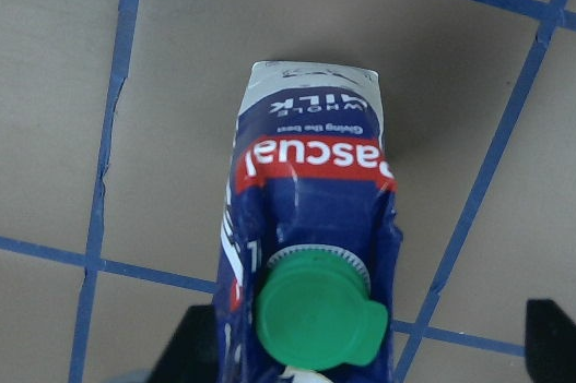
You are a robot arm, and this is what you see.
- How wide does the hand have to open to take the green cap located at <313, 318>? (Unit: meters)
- 0.034 meters.
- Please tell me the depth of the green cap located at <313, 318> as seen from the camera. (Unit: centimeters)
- 13.3 centimeters.
